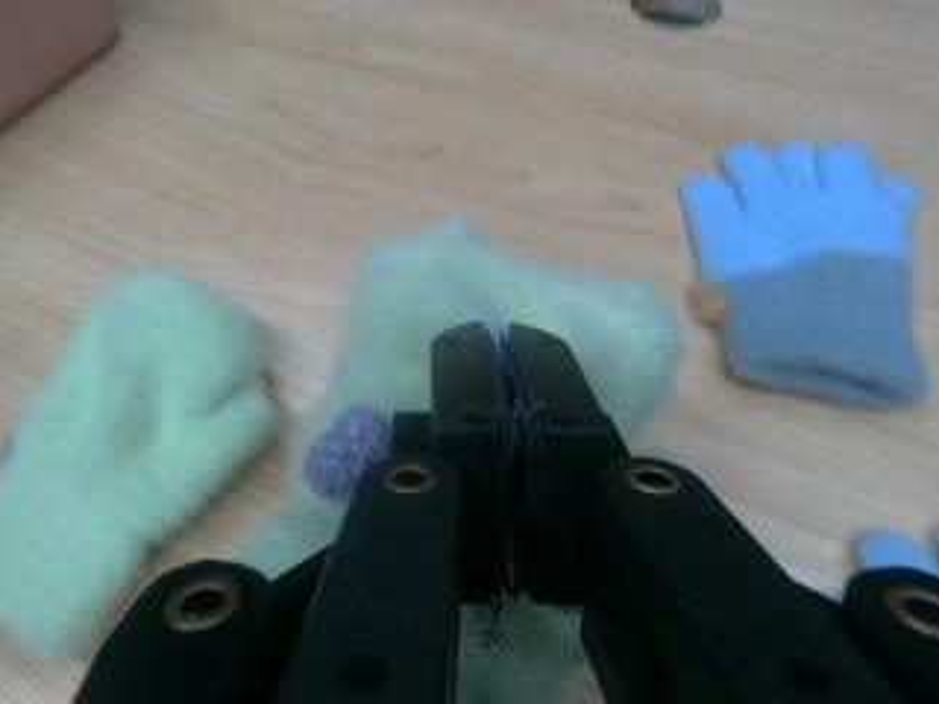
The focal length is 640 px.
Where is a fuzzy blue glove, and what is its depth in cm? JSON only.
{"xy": [799, 218], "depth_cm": 24.2}
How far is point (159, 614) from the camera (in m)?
0.06
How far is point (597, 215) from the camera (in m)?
0.26
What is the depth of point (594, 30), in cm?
34.1
